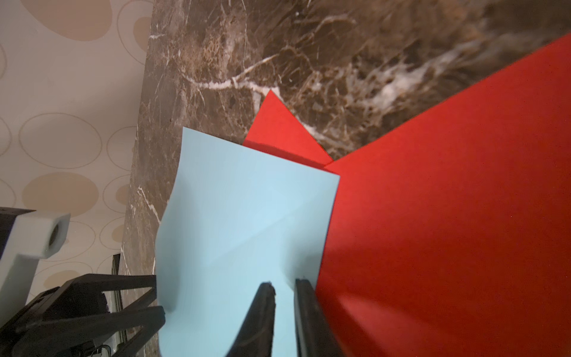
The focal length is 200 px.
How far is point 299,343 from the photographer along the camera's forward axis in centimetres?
8.2

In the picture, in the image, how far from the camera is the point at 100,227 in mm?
482

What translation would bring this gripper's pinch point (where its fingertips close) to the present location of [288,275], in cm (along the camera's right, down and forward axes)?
(0.2, -0.4, 0.7)

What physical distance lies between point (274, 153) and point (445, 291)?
0.089m

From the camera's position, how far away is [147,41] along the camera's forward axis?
384mm

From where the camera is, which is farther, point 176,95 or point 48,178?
point 48,178

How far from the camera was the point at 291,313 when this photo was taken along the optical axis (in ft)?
0.330

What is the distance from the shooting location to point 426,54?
2.62 inches

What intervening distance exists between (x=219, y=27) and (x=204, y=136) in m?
0.084

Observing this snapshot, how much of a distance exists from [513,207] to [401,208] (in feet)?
0.085

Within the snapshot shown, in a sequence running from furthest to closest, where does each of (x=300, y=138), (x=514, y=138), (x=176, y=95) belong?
(x=176, y=95) → (x=300, y=138) → (x=514, y=138)

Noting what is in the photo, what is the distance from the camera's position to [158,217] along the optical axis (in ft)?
0.878

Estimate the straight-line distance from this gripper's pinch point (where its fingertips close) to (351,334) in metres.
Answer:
0.032

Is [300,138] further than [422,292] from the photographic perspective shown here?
Yes

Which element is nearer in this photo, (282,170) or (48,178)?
(282,170)

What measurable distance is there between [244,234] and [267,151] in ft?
0.167

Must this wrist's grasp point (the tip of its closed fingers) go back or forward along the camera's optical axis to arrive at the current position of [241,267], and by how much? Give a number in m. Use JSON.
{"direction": "forward", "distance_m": 0.034}

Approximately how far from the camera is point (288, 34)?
11.0cm

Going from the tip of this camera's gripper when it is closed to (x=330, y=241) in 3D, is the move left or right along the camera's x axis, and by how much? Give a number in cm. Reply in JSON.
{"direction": "right", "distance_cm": 2.0}

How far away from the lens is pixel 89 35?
0.336m

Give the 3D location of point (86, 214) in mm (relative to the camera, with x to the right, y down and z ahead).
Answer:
(-447, 78, 452)

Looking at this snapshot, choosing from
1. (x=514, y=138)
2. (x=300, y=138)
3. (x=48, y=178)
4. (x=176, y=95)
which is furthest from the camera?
(x=48, y=178)

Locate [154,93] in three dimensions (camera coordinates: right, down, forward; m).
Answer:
(-0.193, -0.117, 0.297)

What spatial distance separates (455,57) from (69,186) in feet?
1.994

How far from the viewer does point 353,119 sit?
0.274ft

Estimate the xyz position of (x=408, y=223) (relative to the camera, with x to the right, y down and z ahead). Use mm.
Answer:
(42, 15, 68)

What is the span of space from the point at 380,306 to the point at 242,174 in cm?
9.8
